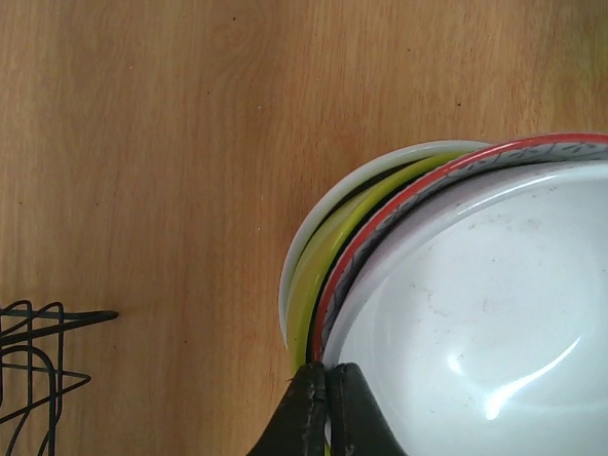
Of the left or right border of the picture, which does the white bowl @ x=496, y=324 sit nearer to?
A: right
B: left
A
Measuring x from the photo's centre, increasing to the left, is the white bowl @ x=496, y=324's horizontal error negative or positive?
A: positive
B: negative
B
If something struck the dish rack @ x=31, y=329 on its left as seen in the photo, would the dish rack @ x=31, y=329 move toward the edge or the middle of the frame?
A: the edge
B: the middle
B
